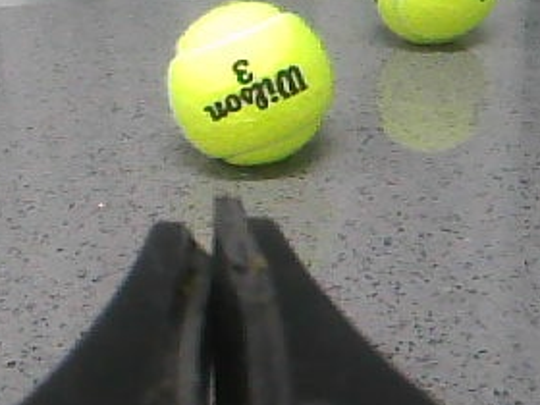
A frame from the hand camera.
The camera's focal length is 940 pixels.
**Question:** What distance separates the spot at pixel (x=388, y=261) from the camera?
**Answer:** 32.7 centimeters

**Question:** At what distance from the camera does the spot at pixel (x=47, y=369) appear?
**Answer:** 27.7 centimeters

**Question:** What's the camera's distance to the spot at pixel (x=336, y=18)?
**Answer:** 60.0 centimeters

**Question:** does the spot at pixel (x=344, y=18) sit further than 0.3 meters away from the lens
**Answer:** yes

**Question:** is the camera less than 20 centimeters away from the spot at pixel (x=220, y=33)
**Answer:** no

